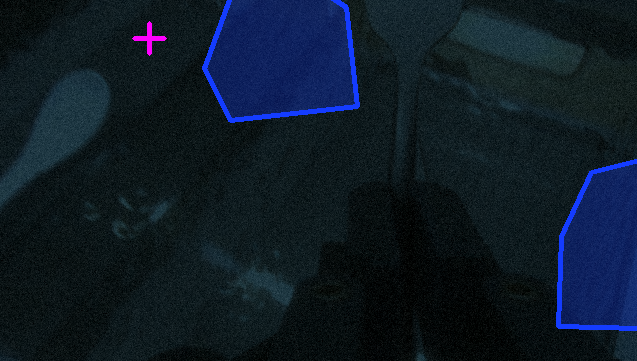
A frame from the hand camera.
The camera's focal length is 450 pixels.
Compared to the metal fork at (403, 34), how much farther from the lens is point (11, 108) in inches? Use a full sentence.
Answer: Relative to the camera, point (11, 108) is deeper than the metal fork at (403, 34) by 8.4 inches.
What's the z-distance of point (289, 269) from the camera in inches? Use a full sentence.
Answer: The depth of point (289, 269) is 9.1 inches.
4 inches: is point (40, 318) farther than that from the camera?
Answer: yes
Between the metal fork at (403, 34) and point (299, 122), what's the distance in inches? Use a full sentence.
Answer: The metal fork at (403, 34) and point (299, 122) are 5.7 inches apart.
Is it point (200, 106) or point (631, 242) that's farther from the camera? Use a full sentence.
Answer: Of point (200, 106) and point (631, 242), the camera is farther from point (200, 106).
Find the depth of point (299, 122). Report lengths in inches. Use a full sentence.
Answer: The camera is separated from point (299, 122) by 9.1 inches.
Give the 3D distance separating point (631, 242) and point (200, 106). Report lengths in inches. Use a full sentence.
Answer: Taking depth into account, point (631, 242) and point (200, 106) are 7.5 inches apart.
